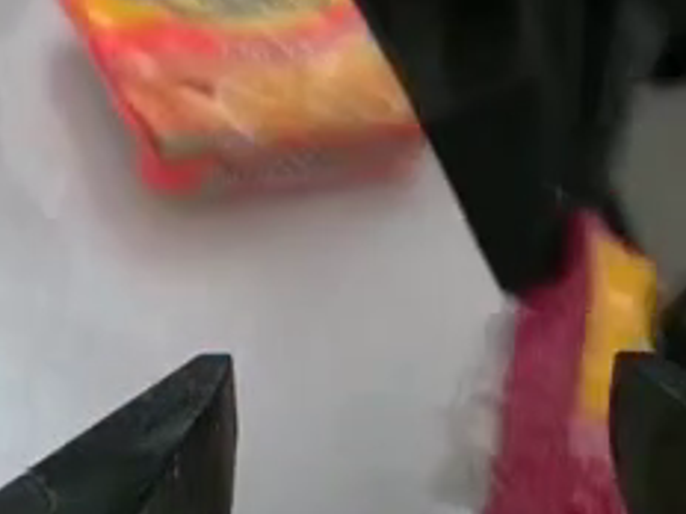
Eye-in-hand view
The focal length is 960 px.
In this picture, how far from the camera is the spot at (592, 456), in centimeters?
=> 14.4 cm
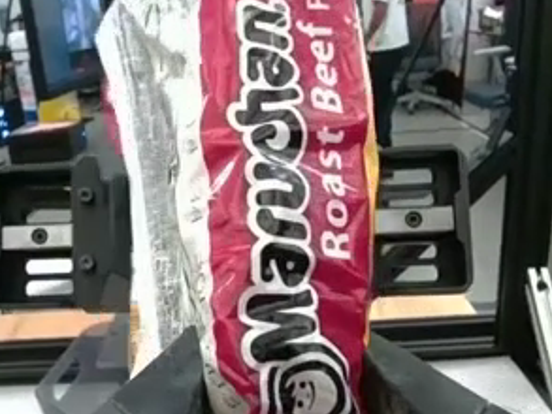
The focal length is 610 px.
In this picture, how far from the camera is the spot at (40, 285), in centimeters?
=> 24.3 cm
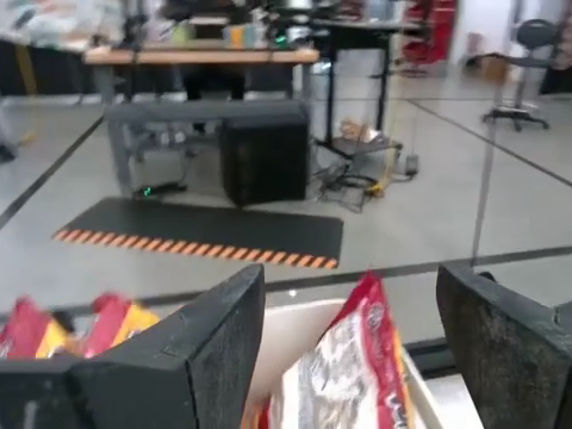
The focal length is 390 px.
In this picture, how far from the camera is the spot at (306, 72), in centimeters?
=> 232.3 cm
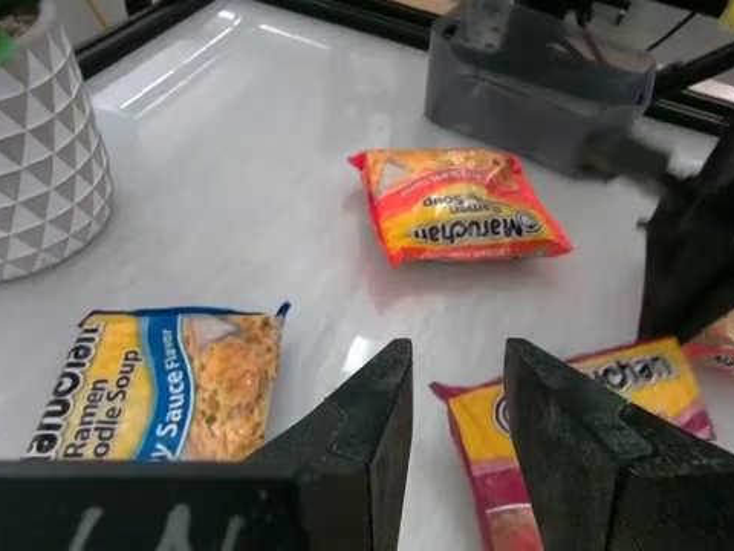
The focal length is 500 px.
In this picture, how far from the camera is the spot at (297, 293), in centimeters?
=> 32.2 cm
